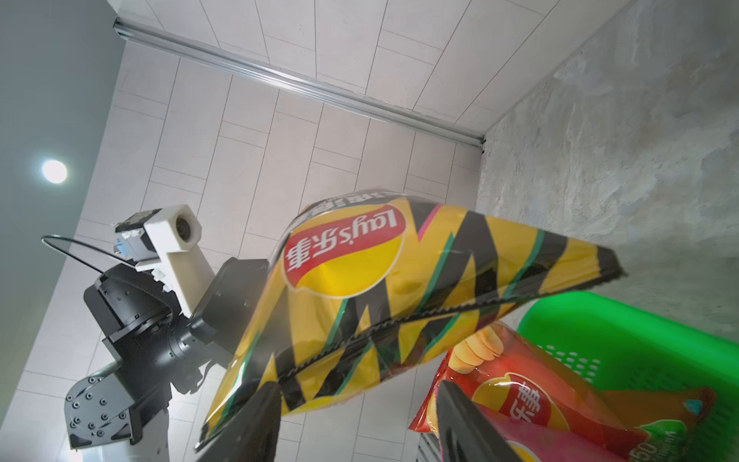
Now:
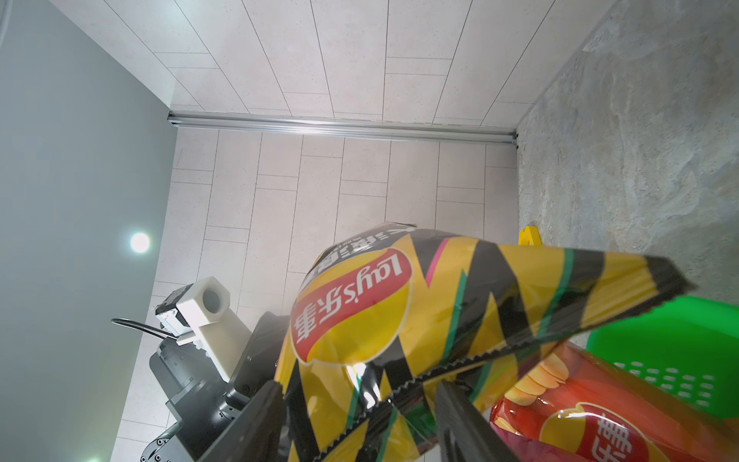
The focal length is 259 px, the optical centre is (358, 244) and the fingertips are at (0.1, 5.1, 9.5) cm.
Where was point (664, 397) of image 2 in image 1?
[568, 371]
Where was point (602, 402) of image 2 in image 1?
[524, 373]
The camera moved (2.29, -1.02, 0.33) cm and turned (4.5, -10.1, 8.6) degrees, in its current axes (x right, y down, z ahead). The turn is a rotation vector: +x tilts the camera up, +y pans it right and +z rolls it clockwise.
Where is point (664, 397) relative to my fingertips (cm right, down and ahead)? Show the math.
Same point in image 1: (568, 371)
Lens distortion: small, but non-square pixels can throw off triangulation
Estimated depth: about 18.0 cm
Right of the camera: about 21.4 cm
Down from the camera: about 9.9 cm
Offset = (right, down, depth) - fingertips = (21.4, 9.9, 18.0) - (0.1, 5.1, 9.5) = (21.3, 4.8, 8.5) cm
Would the fingertips close on that exact spot? no
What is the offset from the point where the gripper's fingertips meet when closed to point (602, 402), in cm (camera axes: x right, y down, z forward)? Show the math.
Same point in image 1: (524, 373)
Lens distortion: small, but non-square pixels can throw off triangulation
Estimated depth: about 18.7 cm
Right of the camera: about 17.7 cm
Down from the camera: about 10.6 cm
Offset = (right, down, depth) - fingertips = (17.7, 10.6, 18.7) - (0.1, 5.1, 9.5) = (17.6, 5.5, 9.2) cm
Would the fingertips close on that exact spot? no
